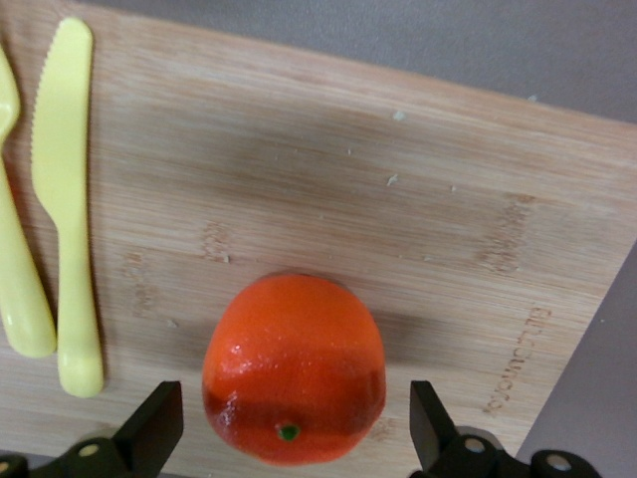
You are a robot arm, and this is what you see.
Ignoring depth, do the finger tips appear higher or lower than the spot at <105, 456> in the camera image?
higher
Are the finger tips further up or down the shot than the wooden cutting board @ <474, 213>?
down
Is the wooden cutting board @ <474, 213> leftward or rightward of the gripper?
right
